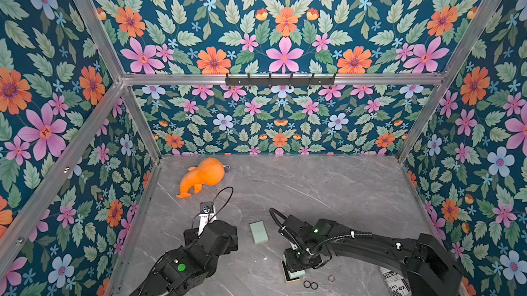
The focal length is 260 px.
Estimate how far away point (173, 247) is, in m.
0.945
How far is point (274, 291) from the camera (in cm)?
84.5
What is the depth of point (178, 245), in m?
0.951
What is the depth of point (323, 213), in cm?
103.7
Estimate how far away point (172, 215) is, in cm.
103.0
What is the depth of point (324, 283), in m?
0.865
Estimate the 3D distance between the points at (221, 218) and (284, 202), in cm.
26.3
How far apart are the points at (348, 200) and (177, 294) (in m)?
0.789
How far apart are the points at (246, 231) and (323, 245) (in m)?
0.447
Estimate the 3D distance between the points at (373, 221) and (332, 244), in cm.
52.0
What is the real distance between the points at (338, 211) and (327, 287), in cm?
30.2
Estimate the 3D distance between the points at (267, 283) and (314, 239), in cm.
33.5
